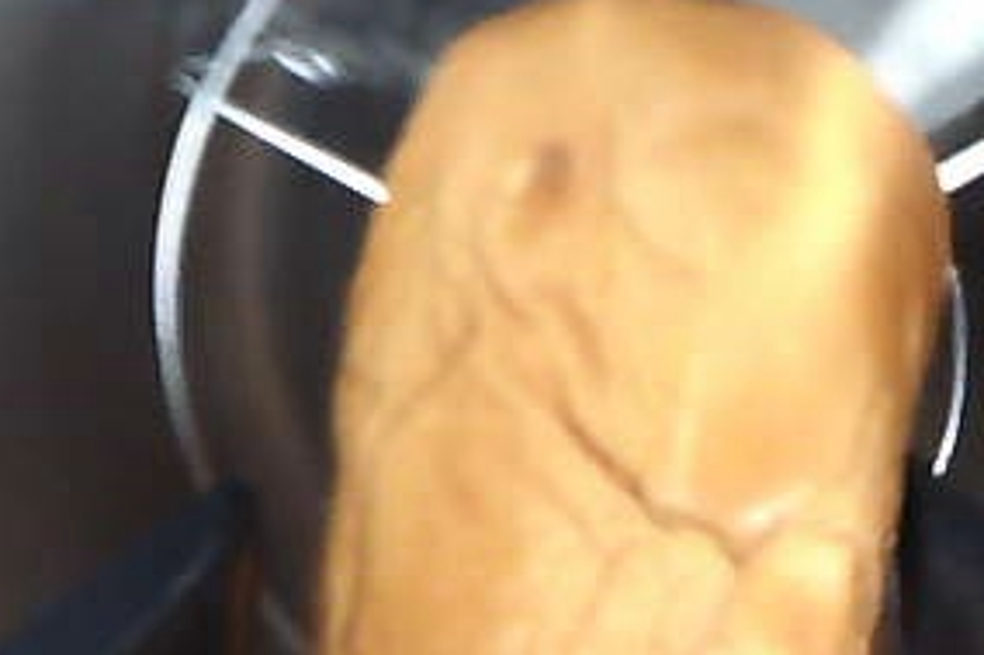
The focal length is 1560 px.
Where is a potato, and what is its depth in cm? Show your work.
Location: (611, 476)
Endpoints: (333, 468), (893, 565)
Size in pixels = sqrt((893 - 333)**2 + (565 - 468)**2) = 568 px
Real size ~ 4.1 cm
Distance = focal length * real size / size in pixels = 1560 * 4.1 / 568 = 11.3 cm
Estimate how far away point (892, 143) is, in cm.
11.6
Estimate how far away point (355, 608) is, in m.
0.110
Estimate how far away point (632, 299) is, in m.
0.109
